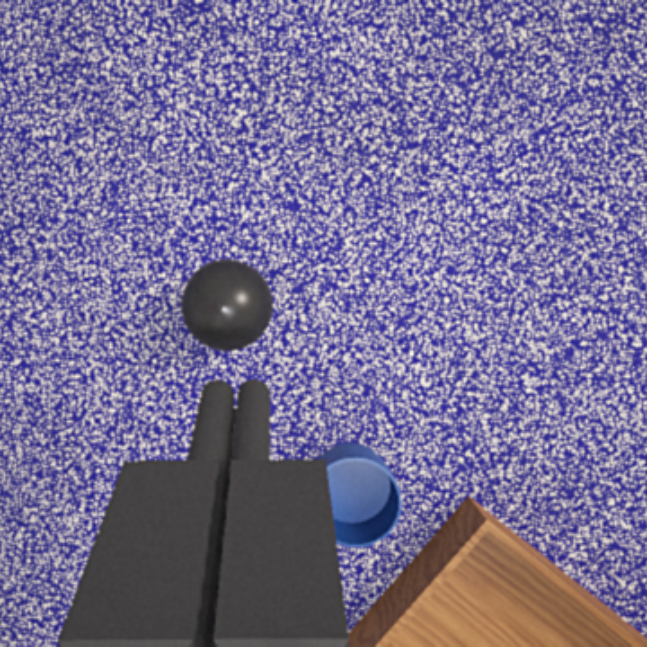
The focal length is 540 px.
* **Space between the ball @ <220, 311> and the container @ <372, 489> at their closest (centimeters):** 6.1
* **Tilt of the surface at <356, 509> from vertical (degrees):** 90
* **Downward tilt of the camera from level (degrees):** 85
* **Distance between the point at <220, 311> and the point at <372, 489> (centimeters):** 11.1
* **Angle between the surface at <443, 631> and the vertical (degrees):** 90
